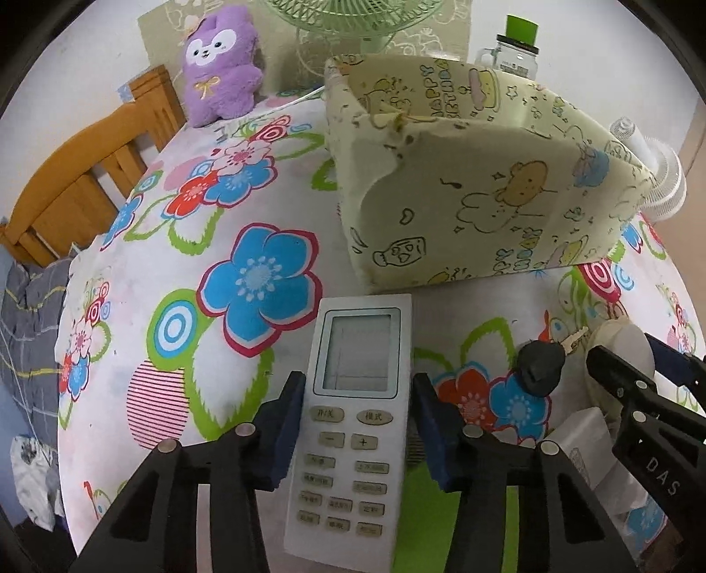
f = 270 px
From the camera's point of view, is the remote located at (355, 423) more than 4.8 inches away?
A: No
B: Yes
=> A
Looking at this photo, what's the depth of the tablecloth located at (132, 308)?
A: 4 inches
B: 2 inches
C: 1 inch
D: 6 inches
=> D
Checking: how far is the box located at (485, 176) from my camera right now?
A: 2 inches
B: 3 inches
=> B
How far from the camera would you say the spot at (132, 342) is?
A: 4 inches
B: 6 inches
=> B
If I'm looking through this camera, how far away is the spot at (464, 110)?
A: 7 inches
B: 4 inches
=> A
